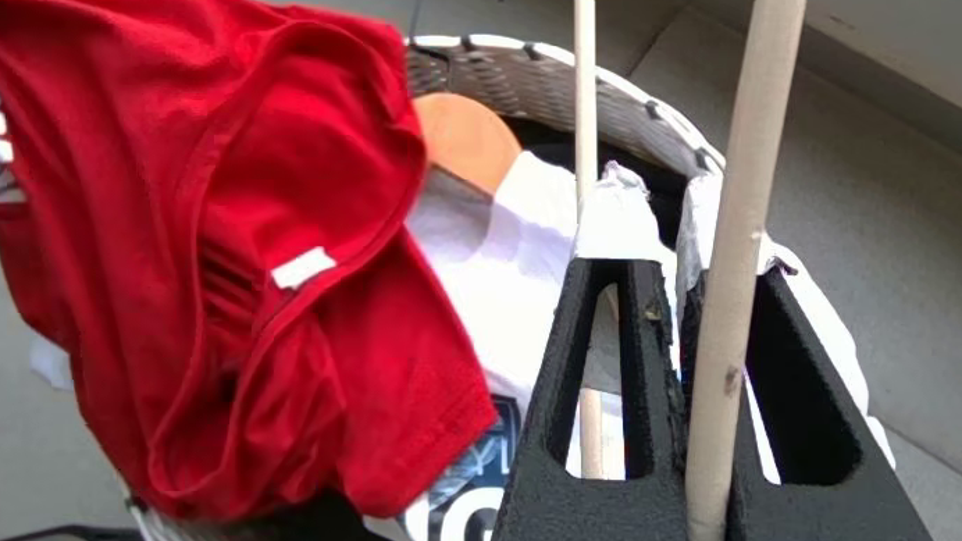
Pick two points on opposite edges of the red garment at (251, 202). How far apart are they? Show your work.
Actual span ≈ 20.1 cm
Opposite edges: (4, 264), (425, 160)
Span in the image = √((425 − 4)² + (264 − 160)²) = 434 px
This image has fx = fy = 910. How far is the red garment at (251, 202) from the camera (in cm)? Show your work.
Distance = focal length × actual span ÷ span in the image = 910 × 20.1 ÷ 434 = 42.1 cm
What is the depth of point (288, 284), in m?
0.416
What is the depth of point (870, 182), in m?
0.788
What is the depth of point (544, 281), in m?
0.469
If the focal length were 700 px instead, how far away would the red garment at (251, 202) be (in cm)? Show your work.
Distance = focal length × actual span ÷ span in the image = 700 × 20.1 ÷ 434 = 32.4 cm
